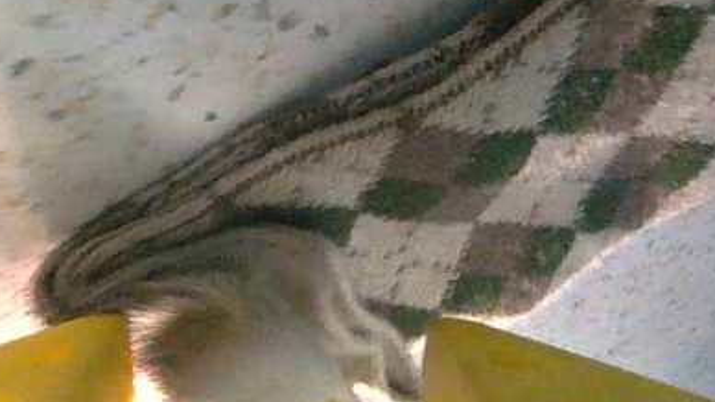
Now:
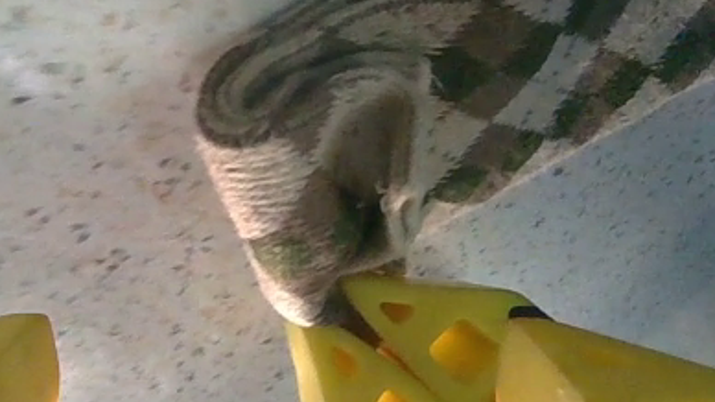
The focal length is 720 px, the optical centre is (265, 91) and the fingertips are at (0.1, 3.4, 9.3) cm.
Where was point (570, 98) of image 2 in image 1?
[598, 187]
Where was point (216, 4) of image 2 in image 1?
[132, 136]
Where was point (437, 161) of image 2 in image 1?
[429, 273]
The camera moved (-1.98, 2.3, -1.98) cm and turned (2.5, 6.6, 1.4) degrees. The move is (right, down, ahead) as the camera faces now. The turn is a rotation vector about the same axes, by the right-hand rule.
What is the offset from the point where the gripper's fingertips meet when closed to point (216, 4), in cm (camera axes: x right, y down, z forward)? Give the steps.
Same point in image 1: (132, 136)
Lens distortion: small
Without the rotation = (132, 136) rotated by (-2.5, -6.6, -1.4) degrees = (45, 174)
Shift in x = 45 − 216 = -171 px
Pixels from centre = 45 − 265 = -220 px
Depth = (focal length × move right − pixels from centre × move ahead) / shift = (720 × (-1.98) − (-220) × (-1.98)) / (-171) = (-1425.6 − 435.6) / (-171) = -1861.2 / (-171) = 10.9 cm
Right of the camera = (x − centre x) × depth / focal length = (216 − 265) × 10.9 / 720 = -0.7 cm
Down from the camera = (y − centre y) × depth / focal length = (4 − 91) × 10.9 / 720 = -1.3 cm
Offset = (right, down, depth) − fingertips = (-0.7, -1.3, 10.9) − (0.1, 3.4, 9.3) = (-0.8, -4.7, 1.6) cm
Between the fingers? no
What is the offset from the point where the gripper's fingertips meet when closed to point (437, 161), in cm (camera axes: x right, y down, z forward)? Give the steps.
Same point in image 1: (429, 273)
Lens distortion: small
Without the rotation = (429, 273) rotated by (-2.5, -6.6, -1.4) degrees = (350, 300)
Shift in y = 300 − 161 = 139 px
Pixels from centre = 300 − 91 = 209 px
Depth = (focal length × move down − pixels from centre × move ahead) / shift = (720 × 2.3 − 209 × (-1.98)) / 139 = (1656 − (-413.82)) / 139 = 2069.82 / 139 = 14.9 cm
Right of the camera = (x − centre x) × depth / focal length = (437 − 265) × 14.9 / 720 = 3.6 cm
Down from the camera = (y − centre y) × depth / focal length = (161 − 91) × 14.9 / 720 = 1.4 cm
Offset = (right, down, depth) − fingertips = (3.6, 1.4, 14.9) − (0.1, 3.4, 9.3) = (3.5, -2.0, 5.6) cm
Between the fingers? no
